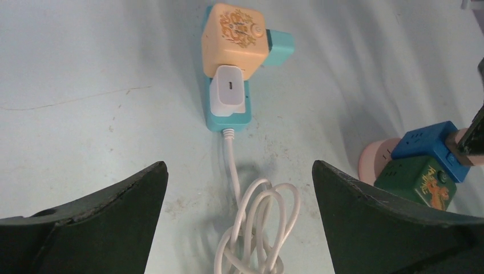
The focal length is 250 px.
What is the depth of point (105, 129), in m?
0.270
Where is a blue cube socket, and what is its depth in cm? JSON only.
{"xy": [422, 142], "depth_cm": 30.2}
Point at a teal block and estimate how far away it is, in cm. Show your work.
Location: (281, 39)
Edge pixels: (277, 65), (281, 32)
Size in pixels = √((281 − 277)² + (65 − 32)²) = 33 px
Actual size ≈ 3.9 cm
Depth = focal length × actual size ÷ size in pixels = 250 × 3.9 ÷ 33 = 29.5 cm
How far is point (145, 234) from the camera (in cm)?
11.4
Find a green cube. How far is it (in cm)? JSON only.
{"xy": [414, 178], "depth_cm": 27.1}
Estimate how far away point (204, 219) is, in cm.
27.8
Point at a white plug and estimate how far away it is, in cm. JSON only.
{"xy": [227, 92], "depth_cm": 24.3}
